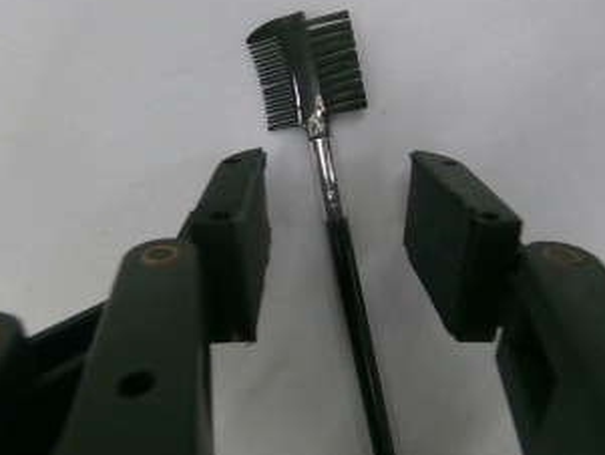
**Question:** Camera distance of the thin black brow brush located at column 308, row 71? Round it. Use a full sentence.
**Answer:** The thin black brow brush located at column 308, row 71 has a depth from the camera of 10 cm.

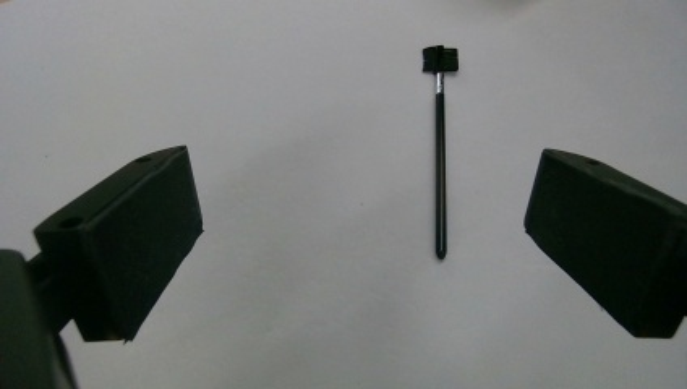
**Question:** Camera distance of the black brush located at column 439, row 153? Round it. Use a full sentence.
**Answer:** The black brush located at column 439, row 153 has a depth from the camera of 21 cm.

